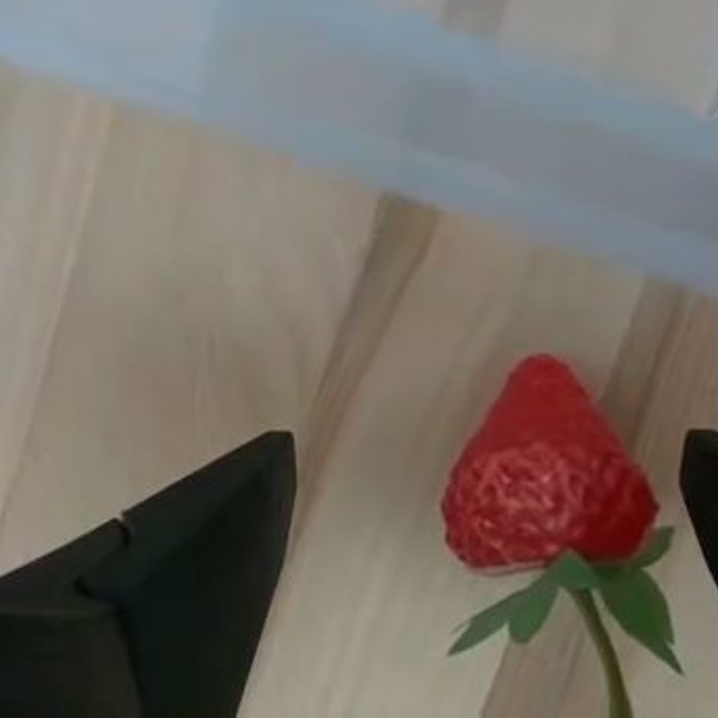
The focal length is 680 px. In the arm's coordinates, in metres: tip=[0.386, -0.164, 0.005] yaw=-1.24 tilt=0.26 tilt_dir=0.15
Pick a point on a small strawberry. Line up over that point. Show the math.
Small strawberry: at (549, 508)
Where the gripper would land: (495, 466)
Error right in the image ≈ 0.006 m
Error up in the image ≈ -0.002 m
Image right, in the arm's axes = (cos(yaw), sin(yaw)) = (cos(-1.24), sin(-1.24)) = (0.325, -0.946)
Image up, in the arm's axes = (-sin(yaw), cos(yaw)) = (0.946, 0.325)
Move = error right × image right + error up × image up = 0.006 × (0.325, -0.946) + (-0.002) × (0.946, 0.325) = (0.000, -0.006) m
Goal = tip + move = (0.386, -0.164) + (0.000, -0.006) = (0.386, -0.170) m
Length of the move = √(0.000² + (-0.006)²) = 0.006 m
Already lined up (within 0.02 m)? 0.006 < 0.02, so yes
